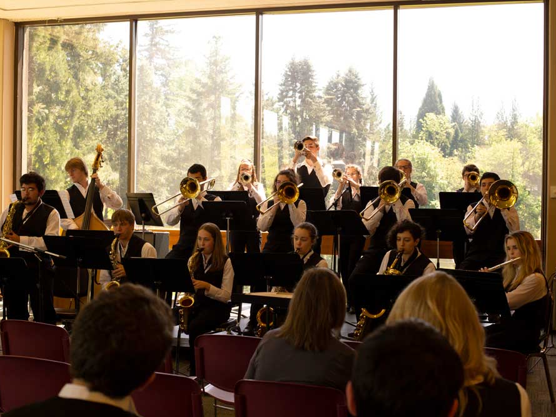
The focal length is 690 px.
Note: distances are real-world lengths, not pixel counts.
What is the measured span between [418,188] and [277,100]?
2496 millimetres

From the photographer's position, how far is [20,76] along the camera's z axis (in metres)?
10.3

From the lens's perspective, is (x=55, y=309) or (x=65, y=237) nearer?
(x=65, y=237)

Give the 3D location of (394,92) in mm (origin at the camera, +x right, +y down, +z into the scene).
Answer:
(1484, -1477, 8875)

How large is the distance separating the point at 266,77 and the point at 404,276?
5157mm

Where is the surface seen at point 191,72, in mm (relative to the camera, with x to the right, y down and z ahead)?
(-1202, -1890, 9639)

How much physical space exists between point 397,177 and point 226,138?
3.13 metres

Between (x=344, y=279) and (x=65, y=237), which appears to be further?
(x=344, y=279)

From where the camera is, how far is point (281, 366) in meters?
2.83

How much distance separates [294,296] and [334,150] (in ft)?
20.8

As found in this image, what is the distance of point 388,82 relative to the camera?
8897 millimetres

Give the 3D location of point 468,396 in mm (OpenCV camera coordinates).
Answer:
(545, 538, 1989)

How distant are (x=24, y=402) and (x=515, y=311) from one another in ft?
11.6

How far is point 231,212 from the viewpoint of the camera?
6787 millimetres

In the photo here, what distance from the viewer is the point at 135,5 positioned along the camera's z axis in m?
9.25

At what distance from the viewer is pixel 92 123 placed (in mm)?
10024

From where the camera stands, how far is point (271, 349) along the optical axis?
2883 millimetres

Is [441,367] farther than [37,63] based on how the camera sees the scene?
No

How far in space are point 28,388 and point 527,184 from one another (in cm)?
701

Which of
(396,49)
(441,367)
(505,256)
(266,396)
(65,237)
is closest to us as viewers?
(441,367)

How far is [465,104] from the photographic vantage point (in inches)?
341

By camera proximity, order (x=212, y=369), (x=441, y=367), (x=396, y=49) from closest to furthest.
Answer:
(x=441, y=367), (x=212, y=369), (x=396, y=49)

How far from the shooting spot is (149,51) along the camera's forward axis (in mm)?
9779
